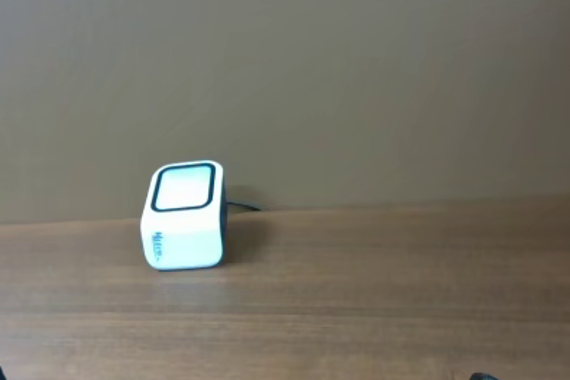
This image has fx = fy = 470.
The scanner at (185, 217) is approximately 9.4 centimeters in width.
